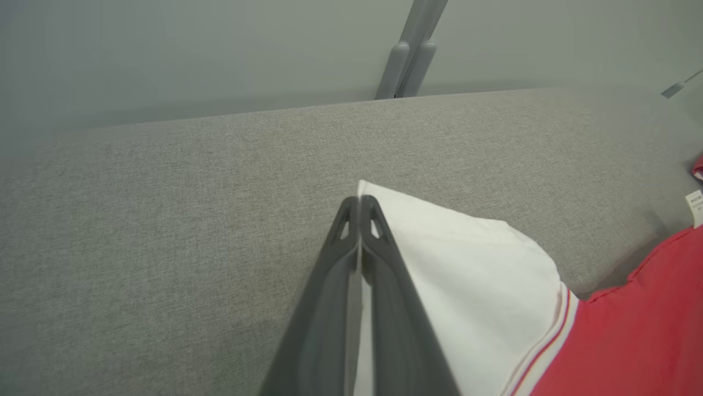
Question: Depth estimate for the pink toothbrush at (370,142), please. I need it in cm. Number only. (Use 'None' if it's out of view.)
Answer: None

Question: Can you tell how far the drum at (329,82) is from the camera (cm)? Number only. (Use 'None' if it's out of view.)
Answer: None

